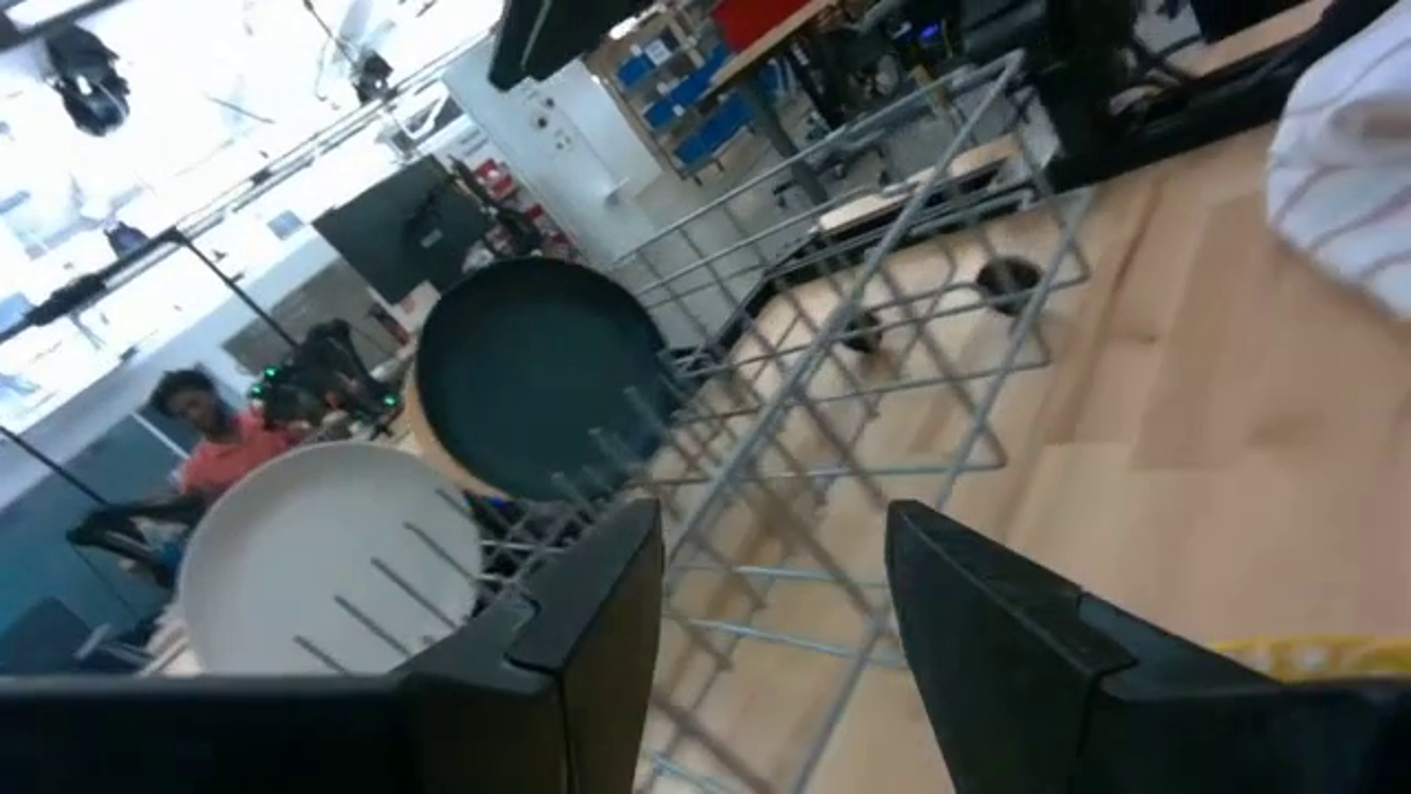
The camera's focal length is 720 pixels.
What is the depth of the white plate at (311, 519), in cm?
48.4
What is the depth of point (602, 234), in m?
5.28
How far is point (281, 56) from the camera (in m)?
4.12
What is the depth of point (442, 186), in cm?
305.1
